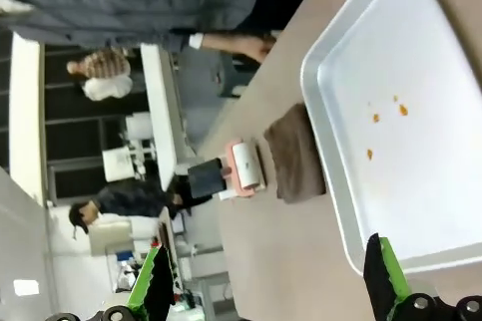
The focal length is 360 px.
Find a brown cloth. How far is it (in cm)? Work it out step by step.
Position in the image: (290, 139)
Edge pixels: (284, 116), (303, 200)
Apparent span = √((303 - 284)² + (200 - 116)²) = 86 px
Actual span ≈ 16.4 cm
Depth = focal length × actual span / apparent span = 360 × 16.4 / 86 = 68.7 cm
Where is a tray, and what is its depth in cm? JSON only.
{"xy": [412, 156], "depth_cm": 38.7}
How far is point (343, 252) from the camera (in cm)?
54.2
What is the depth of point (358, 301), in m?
0.51
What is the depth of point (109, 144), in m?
6.74
